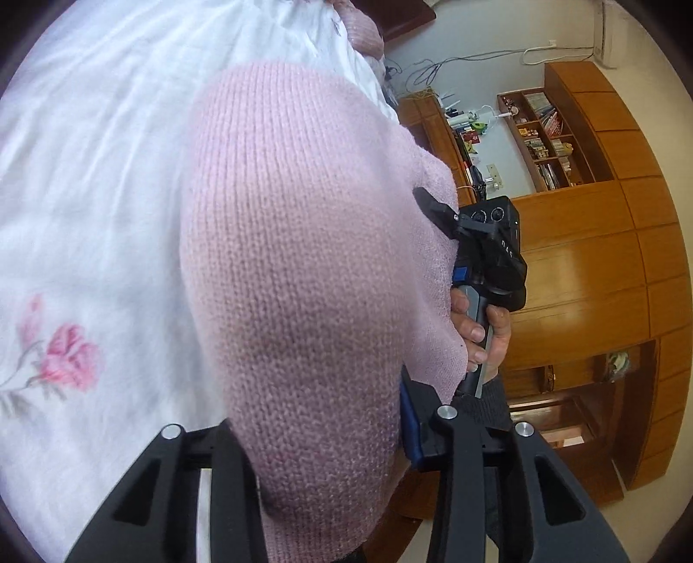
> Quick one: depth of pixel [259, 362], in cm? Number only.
7.4
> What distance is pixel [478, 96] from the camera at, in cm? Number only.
175.4
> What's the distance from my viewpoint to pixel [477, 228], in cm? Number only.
21.9
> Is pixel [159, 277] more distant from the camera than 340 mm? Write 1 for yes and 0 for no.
0
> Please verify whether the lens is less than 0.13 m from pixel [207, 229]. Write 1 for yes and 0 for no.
1
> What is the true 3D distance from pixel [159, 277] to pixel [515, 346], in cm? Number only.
184.3
